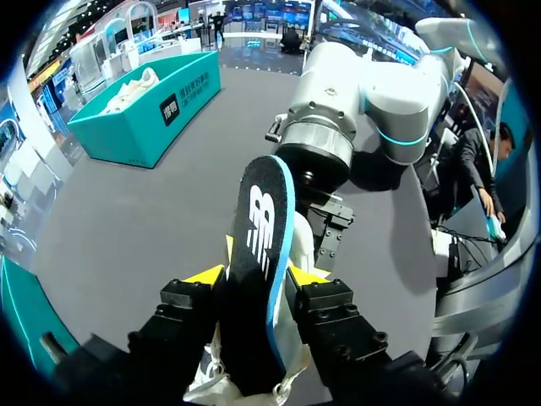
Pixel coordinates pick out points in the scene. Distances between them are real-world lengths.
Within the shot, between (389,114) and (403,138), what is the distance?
0.166 ft

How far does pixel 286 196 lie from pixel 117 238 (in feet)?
0.985

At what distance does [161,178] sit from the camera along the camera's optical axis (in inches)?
11.52

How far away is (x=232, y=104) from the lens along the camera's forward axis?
0.436 m

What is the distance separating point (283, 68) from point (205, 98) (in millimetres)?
3322

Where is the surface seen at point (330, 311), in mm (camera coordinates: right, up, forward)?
(31, -51, 68)

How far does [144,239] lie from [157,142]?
7.40 inches

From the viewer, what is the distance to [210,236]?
245mm

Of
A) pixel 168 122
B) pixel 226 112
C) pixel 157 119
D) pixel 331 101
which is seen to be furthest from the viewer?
pixel 226 112

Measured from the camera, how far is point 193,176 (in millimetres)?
299

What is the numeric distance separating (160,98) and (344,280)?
0.436m

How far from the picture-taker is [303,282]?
0.294 feet

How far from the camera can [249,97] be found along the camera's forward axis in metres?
0.462

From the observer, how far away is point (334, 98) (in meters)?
0.173

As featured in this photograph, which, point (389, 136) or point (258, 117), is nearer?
point (389, 136)

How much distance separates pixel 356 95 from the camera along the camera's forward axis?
183mm

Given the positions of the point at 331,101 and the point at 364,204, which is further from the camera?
the point at 364,204

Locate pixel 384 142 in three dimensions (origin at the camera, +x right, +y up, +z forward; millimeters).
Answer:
(199, 99, 237)

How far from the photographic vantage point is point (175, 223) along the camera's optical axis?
0.821ft

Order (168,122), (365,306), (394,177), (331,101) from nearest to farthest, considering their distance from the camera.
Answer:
(331,101), (365,306), (168,122), (394,177)

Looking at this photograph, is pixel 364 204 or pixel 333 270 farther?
pixel 364 204

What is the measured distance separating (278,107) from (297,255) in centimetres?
42.4

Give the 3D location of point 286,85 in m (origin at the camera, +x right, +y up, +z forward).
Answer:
(0.077, 0.411, 0.533)
